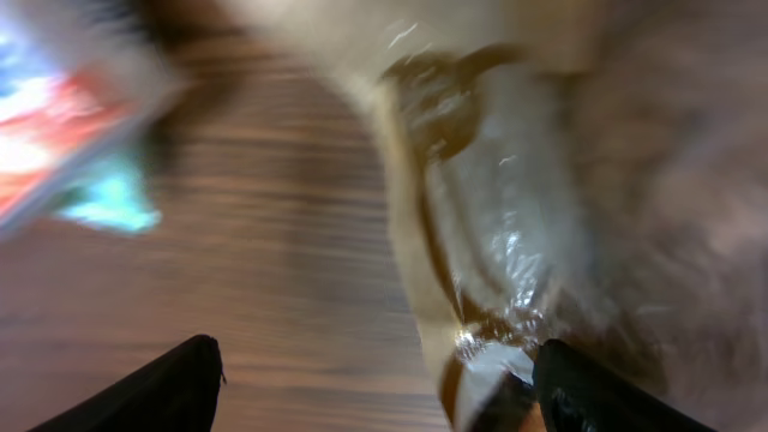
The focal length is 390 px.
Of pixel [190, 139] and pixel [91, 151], pixel [190, 139] is lower.
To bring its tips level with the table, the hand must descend 3.0 cm.
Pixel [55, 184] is 2.4 cm above the table.
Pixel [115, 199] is 2.0 cm above the table.
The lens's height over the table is 9.2 cm.
